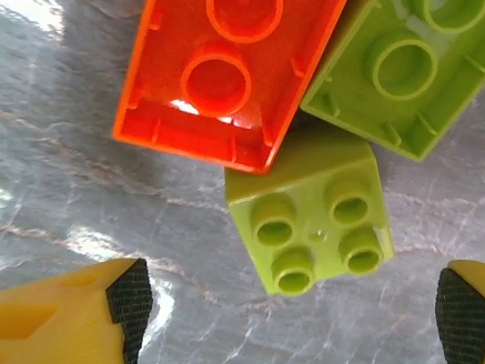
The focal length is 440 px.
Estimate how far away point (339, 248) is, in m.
0.099
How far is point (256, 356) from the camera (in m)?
0.148
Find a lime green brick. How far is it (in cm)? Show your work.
Location: (311, 222)
Edges: (239, 230), (380, 187)
Size in pixels = √((380 − 239)² + (230 − 187)²) = 147 px
Real size ≈ 3.1 cm
Depth = focal length × real size / size in pixels = 440 × 3.1 / 147 = 9.3 cm
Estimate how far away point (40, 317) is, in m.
0.069
